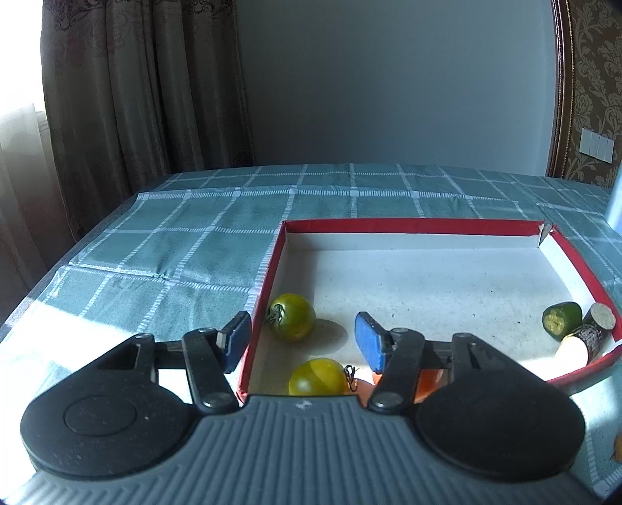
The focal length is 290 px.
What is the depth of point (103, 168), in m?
0.64
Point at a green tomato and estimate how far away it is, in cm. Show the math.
Position in the image: (290, 312)
Endpoints: (274, 300), (308, 334)
Span in pixels = √((308 - 274)² + (334 - 300)²) = 48 px
Real span ≈ 3.3 cm
Depth = focal length · real span / span in pixels = 290 · 3.3 / 48 = 19.9 cm
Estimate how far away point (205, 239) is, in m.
0.33
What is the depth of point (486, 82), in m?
0.74
